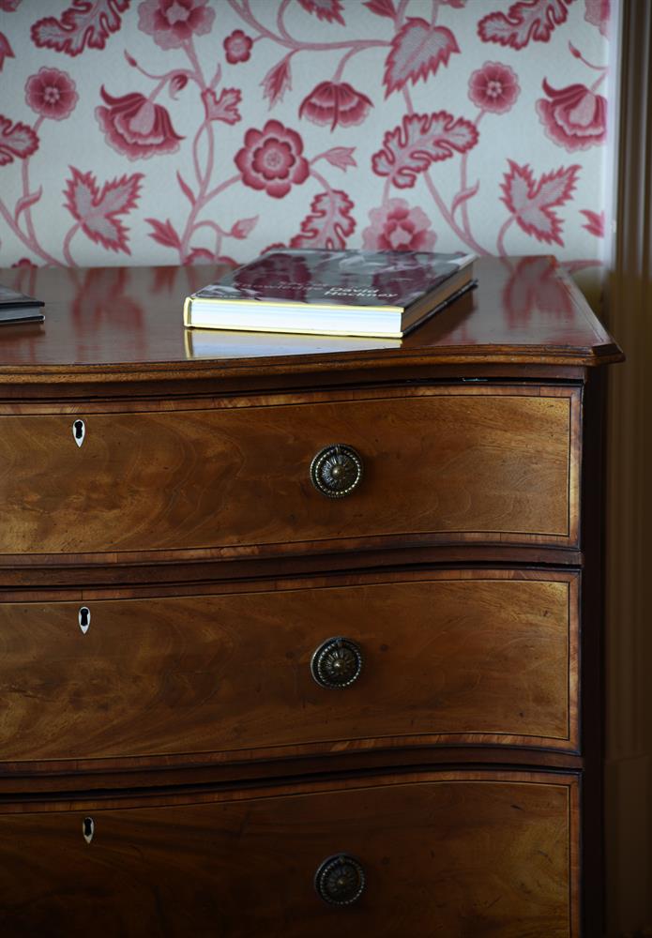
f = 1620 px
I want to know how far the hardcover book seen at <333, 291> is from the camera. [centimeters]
about 183.6 cm
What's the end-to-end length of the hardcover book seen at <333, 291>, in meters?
about 0.330 m
